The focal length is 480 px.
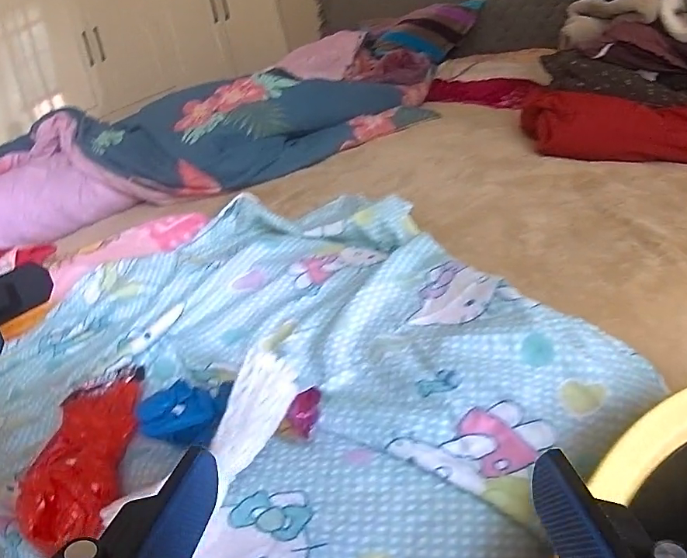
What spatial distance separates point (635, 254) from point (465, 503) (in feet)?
0.98

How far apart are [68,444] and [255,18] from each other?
3.08 m

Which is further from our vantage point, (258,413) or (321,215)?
(321,215)

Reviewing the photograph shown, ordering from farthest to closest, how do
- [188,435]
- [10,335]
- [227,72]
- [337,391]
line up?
[227,72] > [10,335] > [337,391] > [188,435]

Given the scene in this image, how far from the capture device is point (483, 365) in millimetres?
279

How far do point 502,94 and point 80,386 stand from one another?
1.11 metres

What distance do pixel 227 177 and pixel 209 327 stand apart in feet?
1.84

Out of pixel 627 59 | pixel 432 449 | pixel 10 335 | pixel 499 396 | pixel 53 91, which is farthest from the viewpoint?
pixel 53 91

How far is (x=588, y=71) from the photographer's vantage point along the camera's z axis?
2.140ft

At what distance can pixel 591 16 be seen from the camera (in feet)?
2.35

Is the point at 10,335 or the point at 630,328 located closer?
the point at 630,328

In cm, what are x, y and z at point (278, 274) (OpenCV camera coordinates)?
(-6.3, -0.5, 46.1)

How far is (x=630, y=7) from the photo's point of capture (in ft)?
2.07

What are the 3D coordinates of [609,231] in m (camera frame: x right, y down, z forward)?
(0.266, -0.054, 0.427)

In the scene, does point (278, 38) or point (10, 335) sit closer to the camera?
point (10, 335)

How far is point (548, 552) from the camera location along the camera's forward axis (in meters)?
0.19

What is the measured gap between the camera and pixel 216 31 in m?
2.64

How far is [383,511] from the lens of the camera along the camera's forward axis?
0.720 ft

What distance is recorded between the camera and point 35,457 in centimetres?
32.3

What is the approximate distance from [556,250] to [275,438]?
0.31 meters

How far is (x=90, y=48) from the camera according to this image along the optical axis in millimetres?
2234

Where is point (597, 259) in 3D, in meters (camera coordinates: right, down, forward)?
(0.227, -0.022, 0.386)

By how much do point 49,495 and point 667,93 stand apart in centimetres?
89.2
